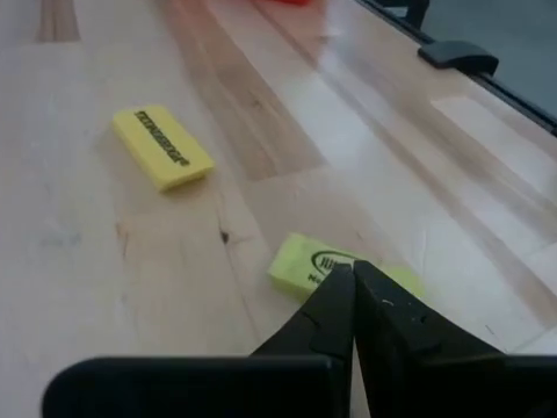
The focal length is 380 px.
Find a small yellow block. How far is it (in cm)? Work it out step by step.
Pixel: (167, 151)
Endpoints: (137, 161), (182, 127)
Apparent size = √((182 − 137)² + (161 − 127)²) = 56 px
Actual size ≈ 2.4 cm
Depth = focal length × actual size ÷ apparent size = 380 × 2.4 ÷ 56 = 16.3 cm
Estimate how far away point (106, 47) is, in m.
0.226
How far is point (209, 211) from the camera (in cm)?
14.4
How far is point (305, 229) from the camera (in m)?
0.145
